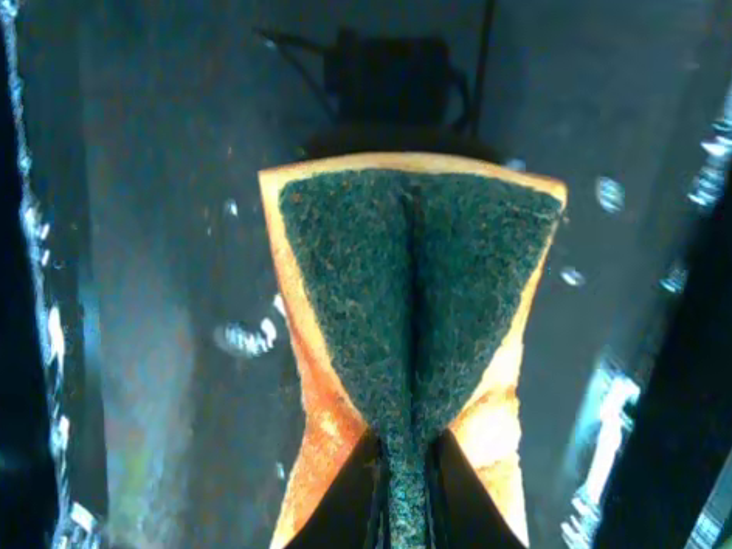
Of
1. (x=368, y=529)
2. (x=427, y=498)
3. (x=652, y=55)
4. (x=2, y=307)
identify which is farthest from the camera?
(x=2, y=307)

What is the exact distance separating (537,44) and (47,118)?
117 mm

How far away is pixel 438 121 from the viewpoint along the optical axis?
0.398ft

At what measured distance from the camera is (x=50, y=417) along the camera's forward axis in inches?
6.18

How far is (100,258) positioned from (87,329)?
0.88 inches

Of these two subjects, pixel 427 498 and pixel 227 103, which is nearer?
pixel 427 498

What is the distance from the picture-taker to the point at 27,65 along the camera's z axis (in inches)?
4.78

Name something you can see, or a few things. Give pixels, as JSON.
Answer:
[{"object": "orange-and-green sponge", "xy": [417, 292]}]

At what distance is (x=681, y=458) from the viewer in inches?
5.16

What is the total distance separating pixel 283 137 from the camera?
0.409 ft

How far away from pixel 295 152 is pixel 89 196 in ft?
0.18

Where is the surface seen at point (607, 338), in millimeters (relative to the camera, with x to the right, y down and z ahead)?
(70, 19, 140)

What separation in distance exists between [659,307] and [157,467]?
6.27 inches

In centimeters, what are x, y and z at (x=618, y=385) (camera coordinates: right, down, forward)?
(7.5, 3.3, 14.4)

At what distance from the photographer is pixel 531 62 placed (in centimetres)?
11.5

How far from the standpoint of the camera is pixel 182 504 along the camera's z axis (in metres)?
0.17

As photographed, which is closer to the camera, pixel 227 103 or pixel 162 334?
pixel 227 103

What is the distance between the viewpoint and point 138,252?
0.450 ft
